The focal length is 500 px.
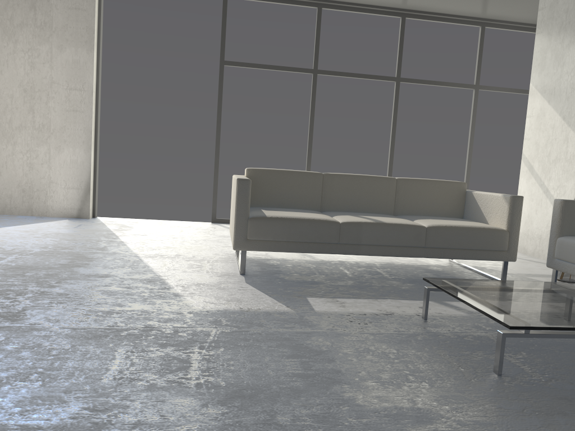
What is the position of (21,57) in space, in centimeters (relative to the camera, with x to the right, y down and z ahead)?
(-263, -156, 492)

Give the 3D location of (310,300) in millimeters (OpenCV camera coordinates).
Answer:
(118, 441, 2579)

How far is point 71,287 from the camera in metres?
2.52

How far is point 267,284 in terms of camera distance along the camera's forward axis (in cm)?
287

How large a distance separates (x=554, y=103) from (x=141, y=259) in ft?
12.3

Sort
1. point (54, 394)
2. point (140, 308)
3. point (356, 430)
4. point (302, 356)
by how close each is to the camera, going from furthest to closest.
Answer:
point (140, 308), point (302, 356), point (54, 394), point (356, 430)

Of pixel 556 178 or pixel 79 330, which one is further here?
pixel 556 178

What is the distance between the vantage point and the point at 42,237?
3922 millimetres

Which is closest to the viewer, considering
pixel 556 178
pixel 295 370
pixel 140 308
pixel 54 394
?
pixel 54 394

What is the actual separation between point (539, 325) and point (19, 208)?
493 centimetres

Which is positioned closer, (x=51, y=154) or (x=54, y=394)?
(x=54, y=394)

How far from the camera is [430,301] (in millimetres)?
2732

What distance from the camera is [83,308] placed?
7.18 feet

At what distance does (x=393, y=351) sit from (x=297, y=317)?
506 mm

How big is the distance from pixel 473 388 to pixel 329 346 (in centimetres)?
54

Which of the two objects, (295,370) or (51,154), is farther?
(51,154)

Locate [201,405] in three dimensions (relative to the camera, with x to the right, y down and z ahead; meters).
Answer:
(-0.24, 0.53, 1.40)

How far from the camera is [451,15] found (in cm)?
560

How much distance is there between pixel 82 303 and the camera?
226cm

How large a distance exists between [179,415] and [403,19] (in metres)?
5.30

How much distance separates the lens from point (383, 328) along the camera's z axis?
2204 millimetres

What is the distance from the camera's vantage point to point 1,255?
3171 millimetres

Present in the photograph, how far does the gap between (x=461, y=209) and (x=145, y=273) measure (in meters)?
2.39
